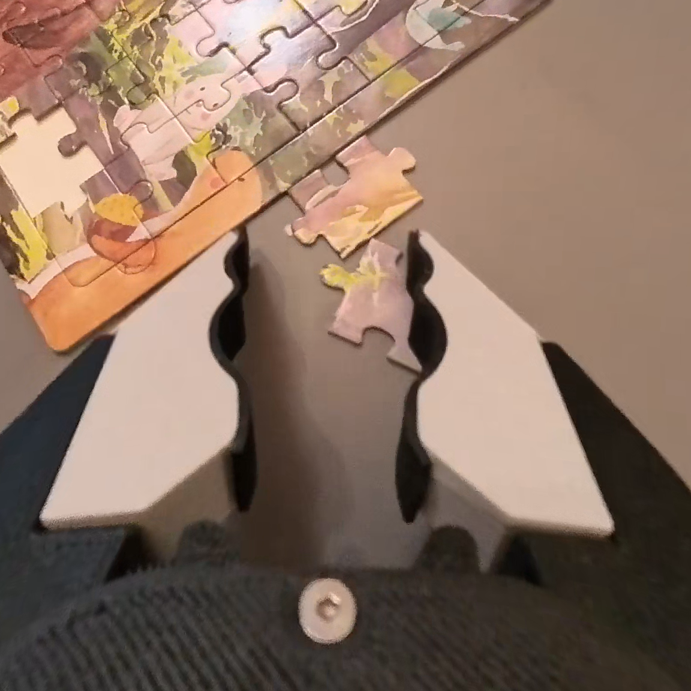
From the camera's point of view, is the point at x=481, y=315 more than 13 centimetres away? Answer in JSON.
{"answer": false}

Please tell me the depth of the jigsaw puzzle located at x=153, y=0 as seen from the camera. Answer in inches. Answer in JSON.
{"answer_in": 6.7}

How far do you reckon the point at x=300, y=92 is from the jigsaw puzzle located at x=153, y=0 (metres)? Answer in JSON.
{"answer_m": 0.075}

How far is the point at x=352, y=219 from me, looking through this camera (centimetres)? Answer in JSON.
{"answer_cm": 15.7}

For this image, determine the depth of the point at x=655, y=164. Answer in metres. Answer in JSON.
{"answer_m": 0.153}

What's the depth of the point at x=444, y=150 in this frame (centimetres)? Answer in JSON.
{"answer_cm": 15.8}

